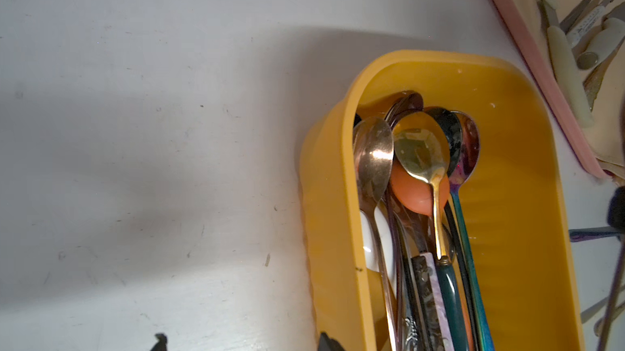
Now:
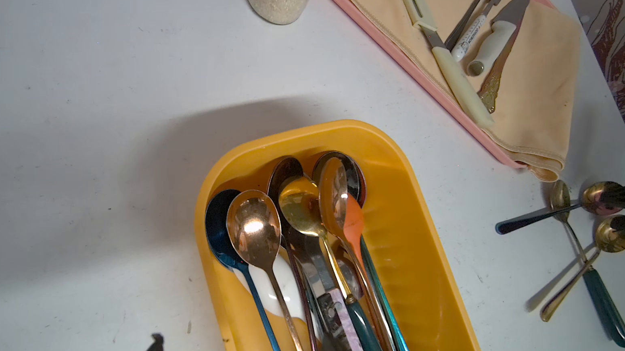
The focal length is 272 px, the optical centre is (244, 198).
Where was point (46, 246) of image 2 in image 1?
[128, 129]
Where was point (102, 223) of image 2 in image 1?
[192, 120]
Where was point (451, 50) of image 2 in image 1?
[566, 33]
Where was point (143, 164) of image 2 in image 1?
[243, 65]
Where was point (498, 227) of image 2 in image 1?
[570, 233]
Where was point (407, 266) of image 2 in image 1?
[507, 245]
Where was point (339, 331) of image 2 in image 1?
[430, 297]
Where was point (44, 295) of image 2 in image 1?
[119, 185]
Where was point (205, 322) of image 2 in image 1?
[284, 259]
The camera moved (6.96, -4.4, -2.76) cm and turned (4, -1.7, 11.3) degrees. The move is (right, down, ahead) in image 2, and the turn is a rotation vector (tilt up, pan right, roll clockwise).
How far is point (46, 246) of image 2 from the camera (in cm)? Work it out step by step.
In image 1: (128, 129)
Lens distortion: small
Without the rotation = (128, 129) rotated by (-4, 1.7, -11.3) degrees = (130, 172)
Parallax in x = 130 − 46 = 84 px
Pixels from centre = 130 − 244 = -114 px
Depth = (focal length × move right − pixels from centre × move ahead) / parallax = (272 × 6.96 − (-114) × (-2.76)) / 84 = (1893.12 − 314.64) / 84 = 1578.48 / 84 = 18.8 cm
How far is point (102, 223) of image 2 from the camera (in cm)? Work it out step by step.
In image 1: (192, 120)
Lens distortion: small
Without the rotation = (192, 120) rotated by (-4, 1.7, -11.3) degrees = (189, 151)
Parallax in x = 189 − 102 = 87 px
Pixels from centre = 189 − 244 = -55 px
Depth = (focal length × move right − pixels from centre × move ahead) / parallax = (272 × 6.96 − (-55) × (-2.76)) / 87 = (1893.12 − 151.8) / 87 = 1741.32 / 87 = 20.0 cm
